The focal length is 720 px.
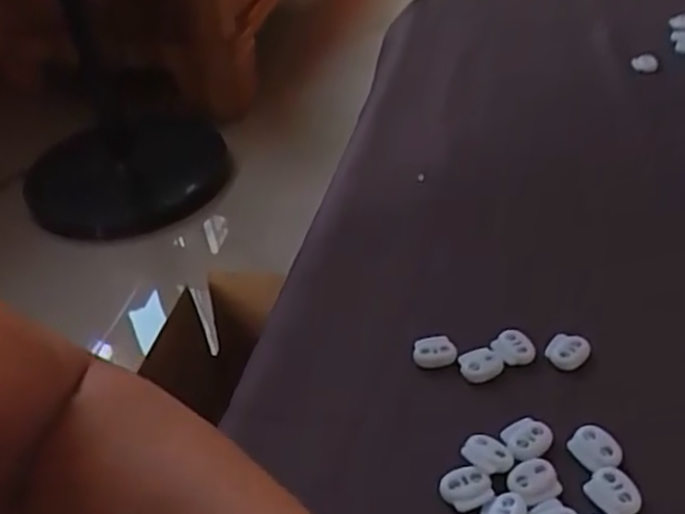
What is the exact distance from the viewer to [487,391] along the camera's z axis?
36.1 centimetres

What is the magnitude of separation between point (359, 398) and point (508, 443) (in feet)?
0.267

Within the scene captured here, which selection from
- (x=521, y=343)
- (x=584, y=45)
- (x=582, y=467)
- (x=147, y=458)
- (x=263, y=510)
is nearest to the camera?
(x=263, y=510)

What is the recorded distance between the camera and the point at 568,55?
66.0cm

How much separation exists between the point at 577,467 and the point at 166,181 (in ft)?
4.652

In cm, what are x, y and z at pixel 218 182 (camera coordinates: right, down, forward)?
(-27.7, -16.7, 160.2)

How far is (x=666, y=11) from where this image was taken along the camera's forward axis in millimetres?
696

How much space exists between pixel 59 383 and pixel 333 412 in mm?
143

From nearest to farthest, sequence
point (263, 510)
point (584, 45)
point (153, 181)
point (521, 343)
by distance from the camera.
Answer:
1. point (263, 510)
2. point (521, 343)
3. point (584, 45)
4. point (153, 181)

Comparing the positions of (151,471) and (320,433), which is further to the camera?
(320,433)

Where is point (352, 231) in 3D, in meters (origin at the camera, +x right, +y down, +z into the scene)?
(0.007, -0.019, 0.524)

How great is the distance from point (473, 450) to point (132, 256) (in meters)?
1.439

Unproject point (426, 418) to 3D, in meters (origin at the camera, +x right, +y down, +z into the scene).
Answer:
(0.043, 0.083, 0.366)

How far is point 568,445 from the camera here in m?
0.327

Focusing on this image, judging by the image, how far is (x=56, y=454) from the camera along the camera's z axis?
0.938ft

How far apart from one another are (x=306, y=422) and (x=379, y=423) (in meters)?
0.039

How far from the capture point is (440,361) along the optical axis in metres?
0.376

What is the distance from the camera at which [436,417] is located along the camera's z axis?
0.365 m

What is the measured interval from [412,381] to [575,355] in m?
0.084

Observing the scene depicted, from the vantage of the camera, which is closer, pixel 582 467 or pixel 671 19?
pixel 582 467

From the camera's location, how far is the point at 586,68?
654mm

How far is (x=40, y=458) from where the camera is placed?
0.286 m
